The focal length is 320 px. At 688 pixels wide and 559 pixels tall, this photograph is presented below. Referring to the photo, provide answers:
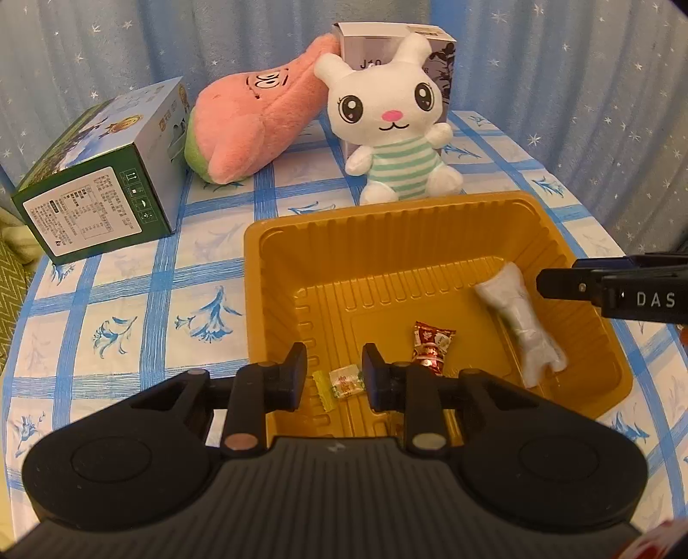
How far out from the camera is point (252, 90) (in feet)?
1.112

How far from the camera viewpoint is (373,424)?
216 millimetres

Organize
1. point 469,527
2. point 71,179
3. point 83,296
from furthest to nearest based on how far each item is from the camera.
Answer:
point 83,296 → point 71,179 → point 469,527

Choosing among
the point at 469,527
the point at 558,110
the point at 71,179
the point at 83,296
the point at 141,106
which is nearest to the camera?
the point at 469,527

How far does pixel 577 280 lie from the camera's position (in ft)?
0.489

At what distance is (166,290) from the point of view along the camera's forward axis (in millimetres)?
295

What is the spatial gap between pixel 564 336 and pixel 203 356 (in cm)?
31.7

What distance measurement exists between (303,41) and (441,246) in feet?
1.583

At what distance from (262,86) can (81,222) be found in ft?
0.909

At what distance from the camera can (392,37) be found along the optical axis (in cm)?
28.0

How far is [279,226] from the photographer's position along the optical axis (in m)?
0.247

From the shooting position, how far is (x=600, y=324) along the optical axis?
190mm

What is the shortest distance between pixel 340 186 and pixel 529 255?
235mm

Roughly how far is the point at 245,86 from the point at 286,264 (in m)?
0.246

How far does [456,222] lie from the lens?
0.271 metres

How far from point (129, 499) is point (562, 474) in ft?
0.264

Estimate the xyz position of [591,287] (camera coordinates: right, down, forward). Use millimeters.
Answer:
(144, 9, 139)

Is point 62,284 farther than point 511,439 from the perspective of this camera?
Yes

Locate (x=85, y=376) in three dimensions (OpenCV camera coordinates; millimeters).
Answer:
(-245, 101, 231)

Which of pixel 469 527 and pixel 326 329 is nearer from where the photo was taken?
pixel 469 527

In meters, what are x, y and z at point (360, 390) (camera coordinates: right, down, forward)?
(0.018, 0.086, 0.223)

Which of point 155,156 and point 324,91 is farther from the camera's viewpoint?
point 324,91

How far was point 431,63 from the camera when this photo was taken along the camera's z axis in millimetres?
307
